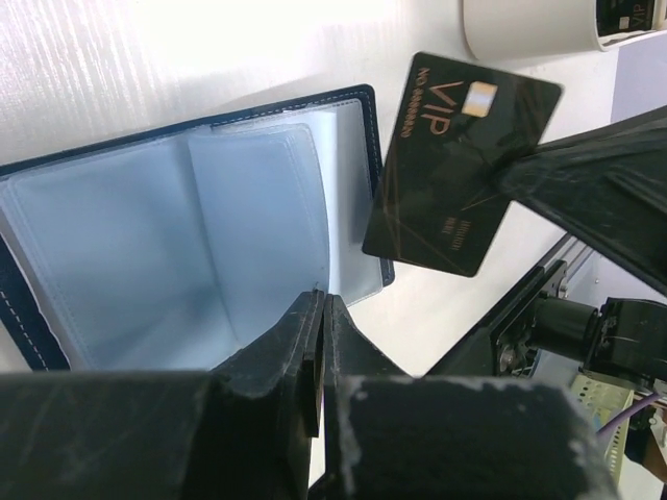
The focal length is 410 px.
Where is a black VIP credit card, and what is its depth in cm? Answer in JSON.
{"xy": [471, 119], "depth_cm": 14.8}
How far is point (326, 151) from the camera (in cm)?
18.4
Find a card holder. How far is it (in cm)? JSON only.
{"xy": [158, 247], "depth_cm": 14.6}
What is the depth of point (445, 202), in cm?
16.6
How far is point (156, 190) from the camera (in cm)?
14.2
